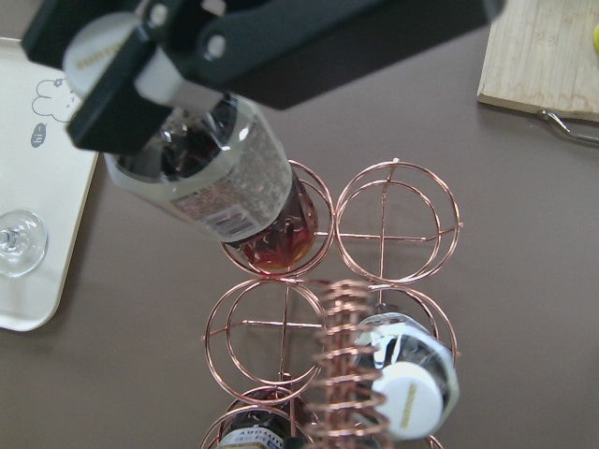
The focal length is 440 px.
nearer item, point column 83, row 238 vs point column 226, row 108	point column 226, row 108
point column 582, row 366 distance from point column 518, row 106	25.1 cm
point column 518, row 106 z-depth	42.8 cm
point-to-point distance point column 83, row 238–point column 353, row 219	27.9 cm
